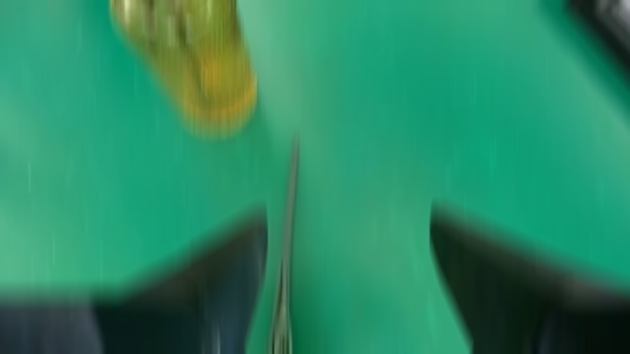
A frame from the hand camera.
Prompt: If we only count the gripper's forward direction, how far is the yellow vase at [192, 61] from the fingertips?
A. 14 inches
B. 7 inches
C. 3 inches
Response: C

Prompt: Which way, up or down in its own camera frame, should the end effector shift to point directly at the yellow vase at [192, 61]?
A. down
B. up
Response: B

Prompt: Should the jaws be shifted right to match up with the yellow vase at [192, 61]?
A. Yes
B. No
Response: B

